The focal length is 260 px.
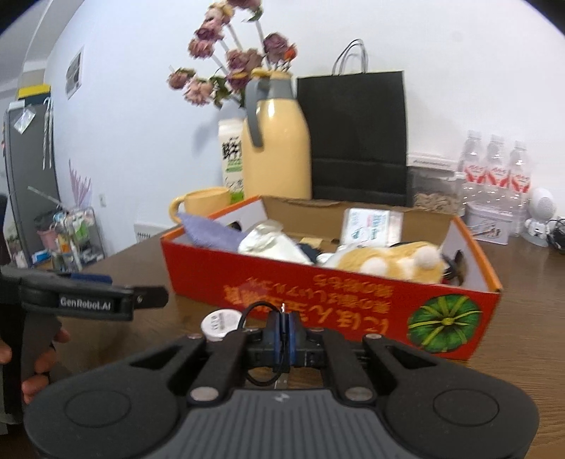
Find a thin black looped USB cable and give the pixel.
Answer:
(284, 346)

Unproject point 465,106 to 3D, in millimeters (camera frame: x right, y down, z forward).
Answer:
(429, -351, 432)

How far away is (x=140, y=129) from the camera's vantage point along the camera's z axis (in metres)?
0.95

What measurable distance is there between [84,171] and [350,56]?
174.5 centimetres

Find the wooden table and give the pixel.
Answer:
(522, 318)

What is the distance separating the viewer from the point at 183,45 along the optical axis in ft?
2.29

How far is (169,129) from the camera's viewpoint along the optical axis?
0.87 meters

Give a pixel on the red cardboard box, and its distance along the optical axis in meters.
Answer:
(353, 303), 0.195 meters

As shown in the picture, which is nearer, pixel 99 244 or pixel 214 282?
pixel 214 282

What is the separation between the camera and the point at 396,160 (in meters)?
0.47

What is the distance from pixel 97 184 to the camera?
1299 mm

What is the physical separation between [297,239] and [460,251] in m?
0.26

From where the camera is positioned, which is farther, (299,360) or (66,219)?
(66,219)

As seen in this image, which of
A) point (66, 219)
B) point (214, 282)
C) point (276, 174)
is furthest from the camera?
point (66, 219)

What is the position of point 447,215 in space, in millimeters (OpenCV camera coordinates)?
(242, -59, 328)

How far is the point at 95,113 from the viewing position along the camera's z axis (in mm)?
1086

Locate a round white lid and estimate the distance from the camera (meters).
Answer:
(220, 322), 0.233 meters

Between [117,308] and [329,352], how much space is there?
0.15 m

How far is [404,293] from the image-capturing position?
0.17m

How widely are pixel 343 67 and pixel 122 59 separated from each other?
112.8cm

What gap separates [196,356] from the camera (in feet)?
0.25
